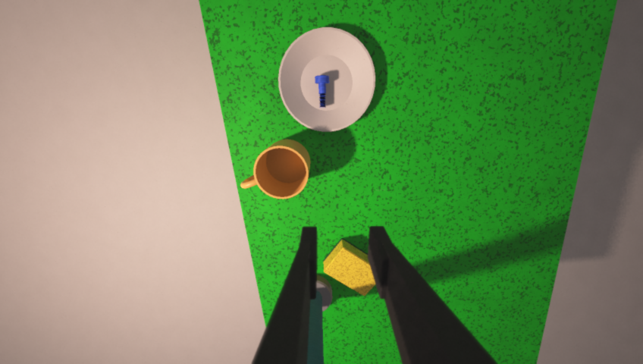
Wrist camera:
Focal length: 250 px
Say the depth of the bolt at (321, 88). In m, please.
0.389
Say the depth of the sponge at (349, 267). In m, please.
0.467
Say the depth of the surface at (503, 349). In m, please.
0.579
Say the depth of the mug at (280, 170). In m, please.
0.446
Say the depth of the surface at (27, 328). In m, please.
1.355
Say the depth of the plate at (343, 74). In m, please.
0.399
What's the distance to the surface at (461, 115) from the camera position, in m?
0.422
